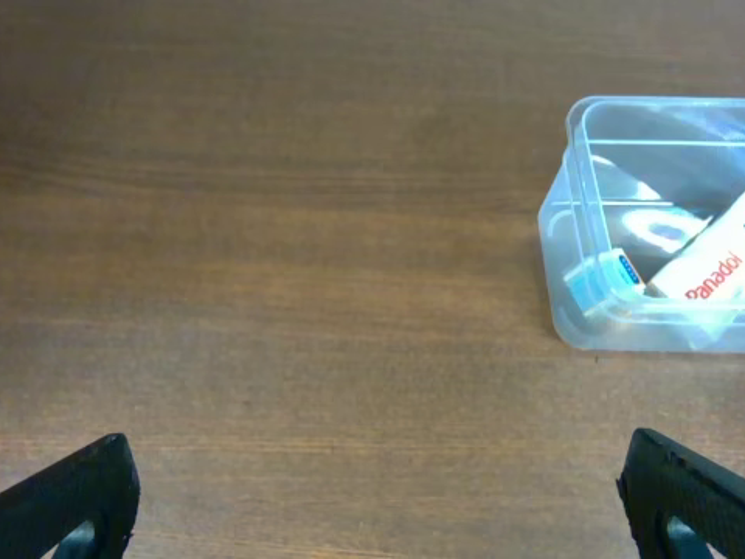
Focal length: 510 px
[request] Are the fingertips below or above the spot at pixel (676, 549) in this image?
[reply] above
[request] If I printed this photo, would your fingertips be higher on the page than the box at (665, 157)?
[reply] no
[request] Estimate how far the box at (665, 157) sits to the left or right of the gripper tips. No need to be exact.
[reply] 7 inches right
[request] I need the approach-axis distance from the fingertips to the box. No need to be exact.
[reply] 10 inches
